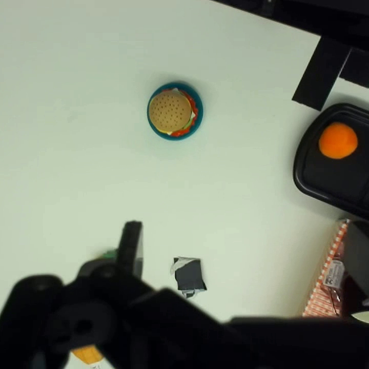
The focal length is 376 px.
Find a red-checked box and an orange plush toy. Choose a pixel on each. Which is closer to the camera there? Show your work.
Red-checked box: pixel (319, 304), depth ≈ 64.3 cm
Orange plush toy: pixel (338, 140), depth ≈ 57.2 cm
Comparison: 57.2 < 64.3
Answer: orange plush toy
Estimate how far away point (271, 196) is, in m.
0.65
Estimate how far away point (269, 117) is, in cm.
63.1
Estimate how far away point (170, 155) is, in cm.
67.8
